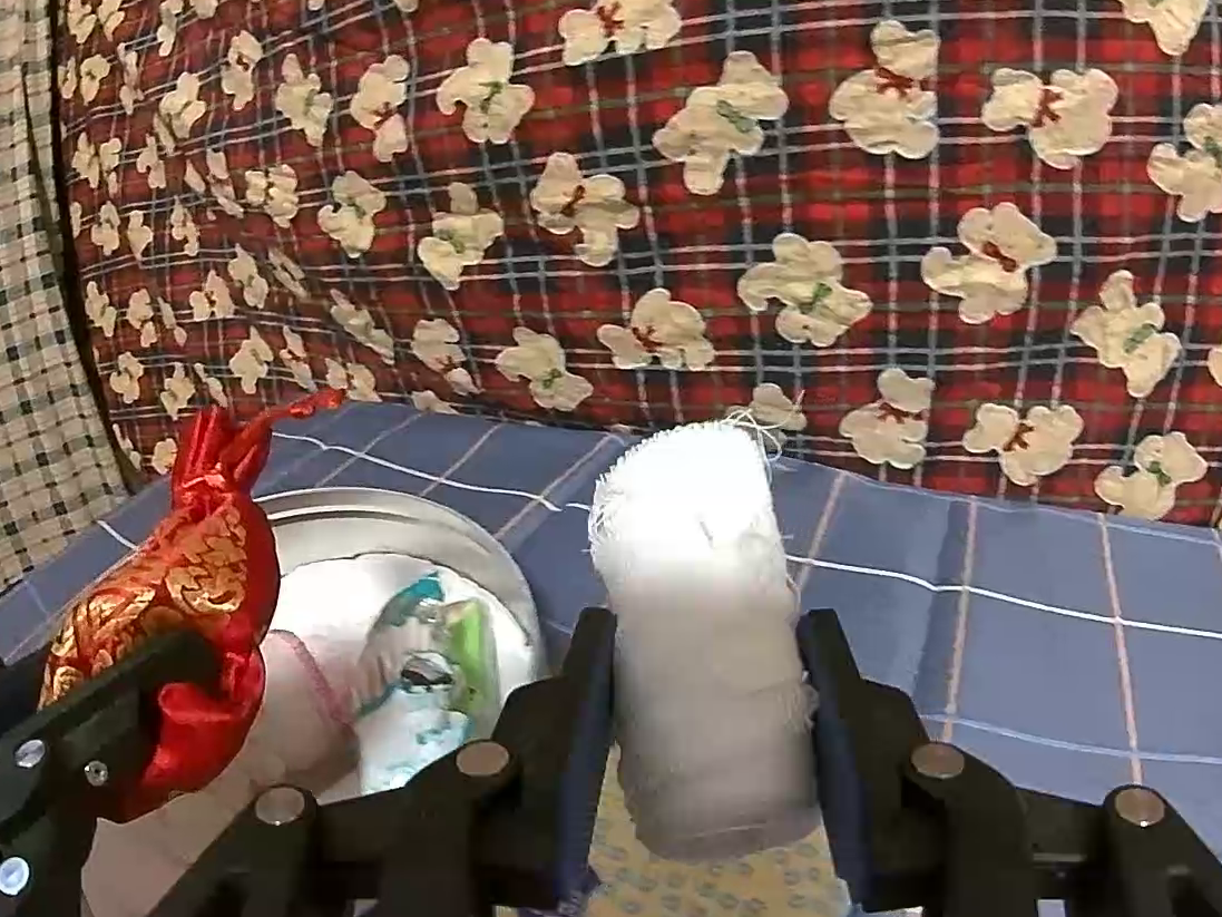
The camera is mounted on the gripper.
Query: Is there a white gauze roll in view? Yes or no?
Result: Yes
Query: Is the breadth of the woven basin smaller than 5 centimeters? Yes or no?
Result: I don't see a woven basin.
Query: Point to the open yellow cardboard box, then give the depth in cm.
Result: I can't tell, because I don't see any open yellow cardboard box.
